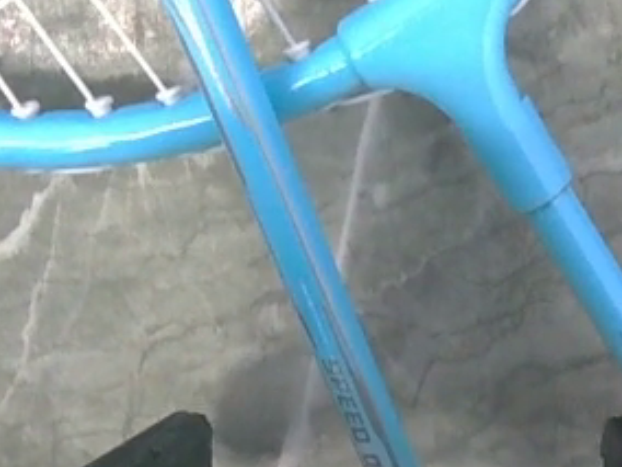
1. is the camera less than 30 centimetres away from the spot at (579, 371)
Yes
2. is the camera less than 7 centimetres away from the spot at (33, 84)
No
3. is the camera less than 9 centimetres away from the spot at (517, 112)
No
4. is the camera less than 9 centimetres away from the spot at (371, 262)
No
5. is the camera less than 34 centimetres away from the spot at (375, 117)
Yes
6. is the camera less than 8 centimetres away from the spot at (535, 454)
No
